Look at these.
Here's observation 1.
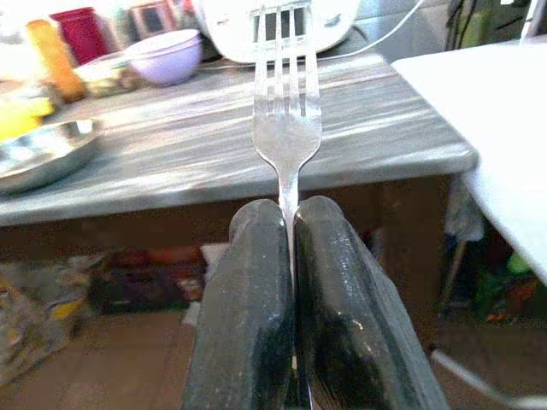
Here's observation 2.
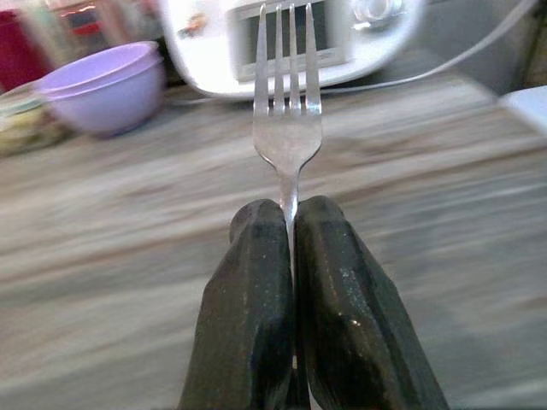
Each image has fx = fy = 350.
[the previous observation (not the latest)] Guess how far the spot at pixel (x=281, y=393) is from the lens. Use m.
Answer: The depth is 0.060 m.
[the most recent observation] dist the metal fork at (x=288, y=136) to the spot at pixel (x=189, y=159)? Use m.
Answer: About 0.164 m.
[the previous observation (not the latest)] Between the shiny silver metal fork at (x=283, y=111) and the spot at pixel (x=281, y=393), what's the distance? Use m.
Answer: 0.094 m or so.
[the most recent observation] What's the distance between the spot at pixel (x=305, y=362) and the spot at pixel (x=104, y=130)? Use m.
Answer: 0.352 m
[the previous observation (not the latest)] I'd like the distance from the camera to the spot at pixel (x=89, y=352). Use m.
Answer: Maybe 0.956 m.
